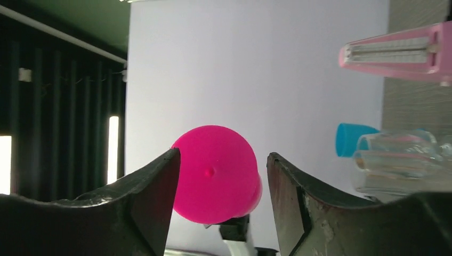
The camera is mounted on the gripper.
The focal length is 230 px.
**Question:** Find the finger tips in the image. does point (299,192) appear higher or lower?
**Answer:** lower

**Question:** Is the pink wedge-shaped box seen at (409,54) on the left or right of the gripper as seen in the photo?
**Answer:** right

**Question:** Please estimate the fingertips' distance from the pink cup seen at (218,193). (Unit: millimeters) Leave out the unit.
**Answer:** 39

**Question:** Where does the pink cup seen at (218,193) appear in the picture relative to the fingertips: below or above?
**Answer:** below

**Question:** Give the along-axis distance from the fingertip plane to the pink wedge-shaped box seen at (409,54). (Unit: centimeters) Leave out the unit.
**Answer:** 26.0

